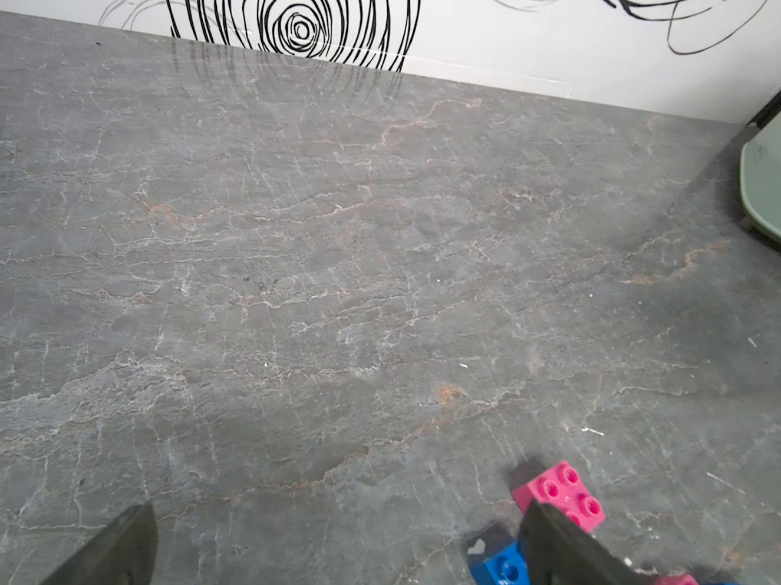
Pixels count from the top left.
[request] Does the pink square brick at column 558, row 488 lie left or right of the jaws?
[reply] Right.
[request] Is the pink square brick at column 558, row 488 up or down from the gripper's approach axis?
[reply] Down.
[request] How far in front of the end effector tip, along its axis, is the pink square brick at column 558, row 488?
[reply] 3.3 in.
